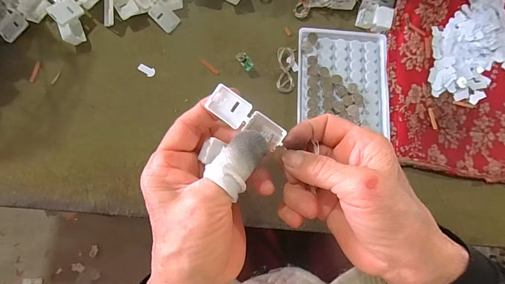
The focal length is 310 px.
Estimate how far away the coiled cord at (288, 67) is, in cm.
31.5
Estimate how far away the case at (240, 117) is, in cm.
20.7
